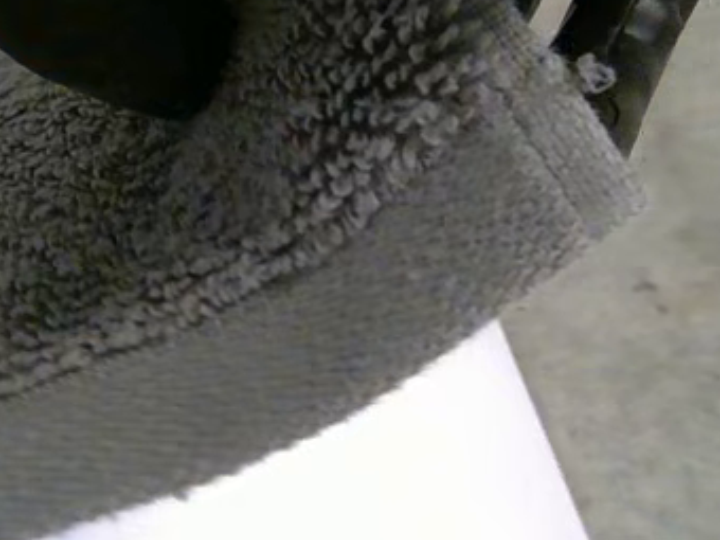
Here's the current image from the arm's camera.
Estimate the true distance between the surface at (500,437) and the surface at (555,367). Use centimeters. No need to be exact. Approx. 9cm.
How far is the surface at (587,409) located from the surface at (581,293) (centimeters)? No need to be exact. Approx. 8cm.
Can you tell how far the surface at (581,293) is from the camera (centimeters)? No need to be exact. Approx. 60cm.
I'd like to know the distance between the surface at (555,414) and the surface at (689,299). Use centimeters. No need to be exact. Approx. 13cm.
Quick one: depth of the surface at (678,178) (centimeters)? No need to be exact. Approx. 56cm.
